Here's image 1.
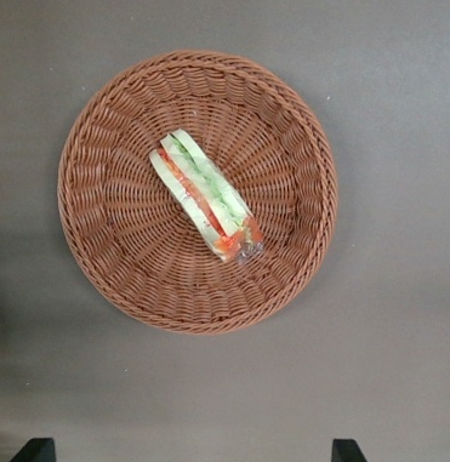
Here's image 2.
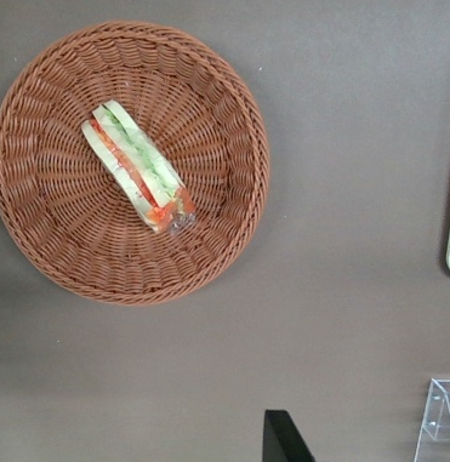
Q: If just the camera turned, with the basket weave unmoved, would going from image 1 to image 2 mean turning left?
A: no
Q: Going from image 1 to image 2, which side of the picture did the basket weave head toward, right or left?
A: left
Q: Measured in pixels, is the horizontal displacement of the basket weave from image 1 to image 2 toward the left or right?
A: left
